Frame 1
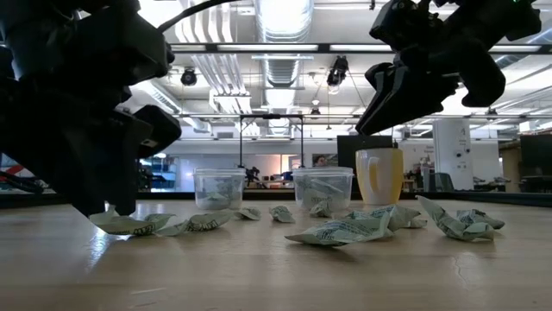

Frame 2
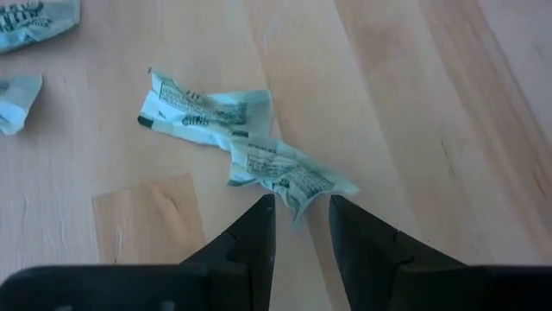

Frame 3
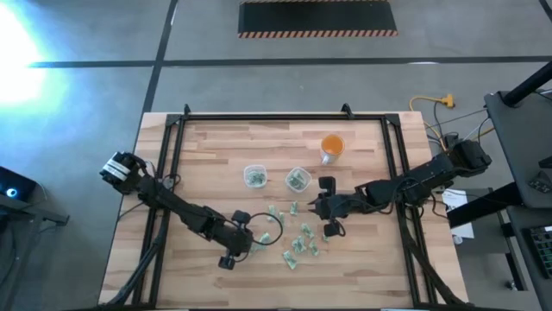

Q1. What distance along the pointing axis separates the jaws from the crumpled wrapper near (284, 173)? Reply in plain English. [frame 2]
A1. The crumpled wrapper near (284, 173) is 1.0 centimeters ahead.

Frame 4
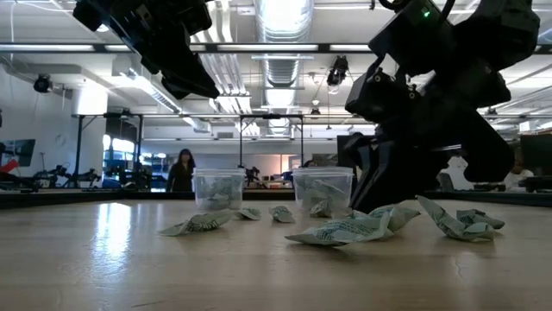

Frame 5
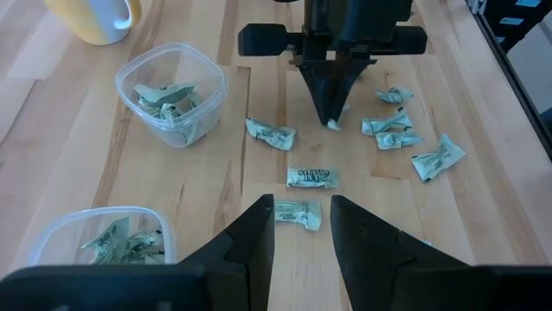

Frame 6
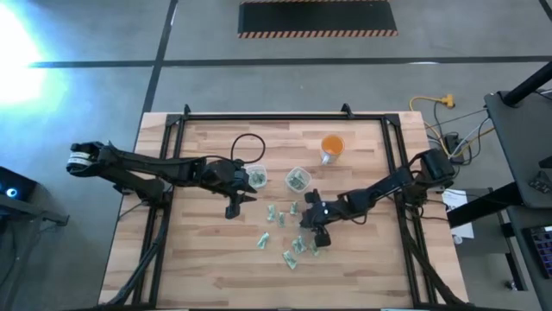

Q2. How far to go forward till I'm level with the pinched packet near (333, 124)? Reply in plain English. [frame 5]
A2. Roughly 20.6 centimeters ahead of the tips.

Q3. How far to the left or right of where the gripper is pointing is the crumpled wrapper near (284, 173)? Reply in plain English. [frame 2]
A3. Around 0.7 centimeters to the left.

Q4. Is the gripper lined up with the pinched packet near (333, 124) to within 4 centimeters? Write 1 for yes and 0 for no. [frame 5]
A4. 0

